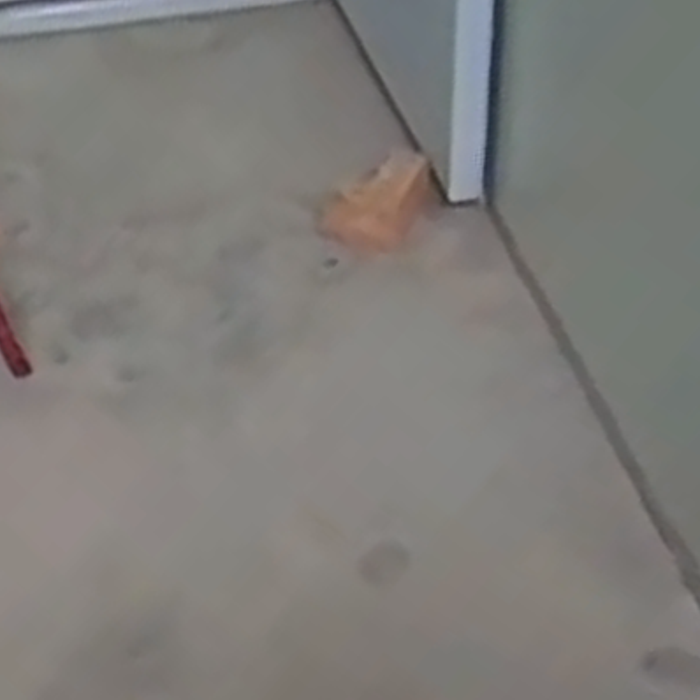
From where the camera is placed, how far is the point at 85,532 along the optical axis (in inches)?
65.84

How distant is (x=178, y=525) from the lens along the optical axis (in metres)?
1.649

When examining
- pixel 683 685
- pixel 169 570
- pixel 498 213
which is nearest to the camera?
pixel 683 685

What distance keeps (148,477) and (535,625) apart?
0.500m

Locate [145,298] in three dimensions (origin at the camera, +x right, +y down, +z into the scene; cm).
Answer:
(-31.9, -8.1, 212.3)

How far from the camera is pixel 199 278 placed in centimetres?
210.3

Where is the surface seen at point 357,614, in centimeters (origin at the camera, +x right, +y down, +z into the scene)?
(0.9, 30.9, 159.5)

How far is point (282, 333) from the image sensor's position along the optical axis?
6.831ft

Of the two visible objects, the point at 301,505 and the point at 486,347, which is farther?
the point at 486,347

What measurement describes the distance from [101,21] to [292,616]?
129.8cm

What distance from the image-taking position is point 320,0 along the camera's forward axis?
2.323m

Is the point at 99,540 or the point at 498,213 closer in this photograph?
the point at 99,540

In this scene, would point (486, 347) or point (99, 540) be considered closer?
point (99, 540)

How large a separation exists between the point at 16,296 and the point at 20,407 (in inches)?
8.47

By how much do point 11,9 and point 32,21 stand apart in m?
0.043

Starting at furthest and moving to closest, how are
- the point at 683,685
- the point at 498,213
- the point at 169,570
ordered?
the point at 498,213 → the point at 169,570 → the point at 683,685

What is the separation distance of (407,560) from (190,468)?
0.288m

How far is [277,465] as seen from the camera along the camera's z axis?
1.661m

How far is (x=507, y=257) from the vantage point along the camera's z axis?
1.865 m

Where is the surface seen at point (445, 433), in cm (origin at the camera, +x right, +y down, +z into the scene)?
(13.8, 12.1, 199.2)

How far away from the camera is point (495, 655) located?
5.179ft

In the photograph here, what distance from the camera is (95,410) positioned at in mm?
1770

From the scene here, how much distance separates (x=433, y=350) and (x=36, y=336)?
1.847 ft
